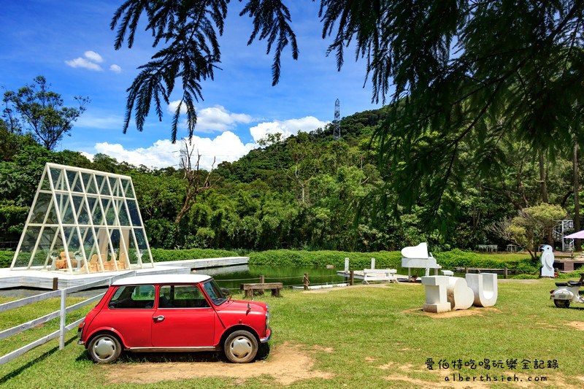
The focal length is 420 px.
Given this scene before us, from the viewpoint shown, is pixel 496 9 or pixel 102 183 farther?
pixel 102 183

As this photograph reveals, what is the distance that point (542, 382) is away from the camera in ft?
18.8

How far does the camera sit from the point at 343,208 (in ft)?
14.3

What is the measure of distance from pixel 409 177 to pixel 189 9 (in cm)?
231

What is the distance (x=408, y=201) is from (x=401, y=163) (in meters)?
0.45

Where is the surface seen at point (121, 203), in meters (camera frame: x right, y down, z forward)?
(-8.46, 0.47, 20.84)

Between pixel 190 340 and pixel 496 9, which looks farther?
pixel 190 340

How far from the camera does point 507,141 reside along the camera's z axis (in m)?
4.26

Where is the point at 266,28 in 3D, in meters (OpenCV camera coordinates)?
(-0.21, -1.33, 3.36)

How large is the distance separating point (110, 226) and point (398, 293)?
13152mm

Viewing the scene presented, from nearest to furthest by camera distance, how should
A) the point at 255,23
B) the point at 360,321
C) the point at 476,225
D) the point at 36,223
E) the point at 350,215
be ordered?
the point at 255,23
the point at 350,215
the point at 360,321
the point at 36,223
the point at 476,225

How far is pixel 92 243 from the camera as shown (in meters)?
18.4

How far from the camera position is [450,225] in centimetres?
402

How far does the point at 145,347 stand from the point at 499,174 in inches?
227

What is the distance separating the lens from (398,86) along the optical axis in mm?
3367

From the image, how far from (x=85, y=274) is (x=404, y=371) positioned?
14824 millimetres

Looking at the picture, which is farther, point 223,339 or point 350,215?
point 223,339

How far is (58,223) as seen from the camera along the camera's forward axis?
17.2 meters

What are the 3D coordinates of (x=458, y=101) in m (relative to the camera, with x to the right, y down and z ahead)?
(1.50, -0.84, 3.79)

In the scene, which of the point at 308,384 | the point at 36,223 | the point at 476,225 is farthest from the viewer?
the point at 476,225

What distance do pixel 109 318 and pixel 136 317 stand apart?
1.36 ft

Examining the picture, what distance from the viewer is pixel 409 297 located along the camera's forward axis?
14.5 m

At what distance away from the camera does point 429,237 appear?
191 inches
